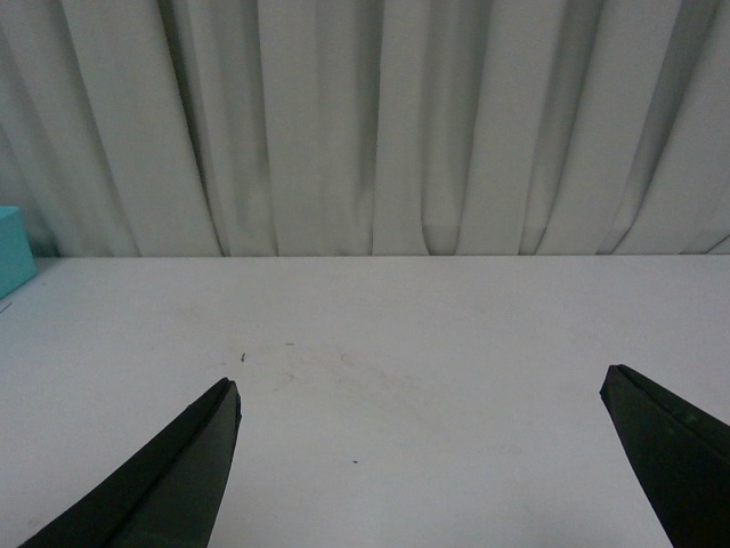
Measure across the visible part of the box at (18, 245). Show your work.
Actual size ≈ 10.6 cm
Endpoints: (18, 208), (18, 288)
Size in the image = 288 - 208 = 80 px
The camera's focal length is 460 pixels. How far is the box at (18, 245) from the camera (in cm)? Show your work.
Depth = focal length · actual size / size in the image = 460 · 10.6 / 80 = 61.0 cm
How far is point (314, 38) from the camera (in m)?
0.496
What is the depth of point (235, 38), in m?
0.508
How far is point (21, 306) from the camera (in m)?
0.588
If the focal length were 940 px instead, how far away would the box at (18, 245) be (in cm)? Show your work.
Depth = focal length · actual size / size in the image = 940 · 10.6 / 80 = 124.5 cm
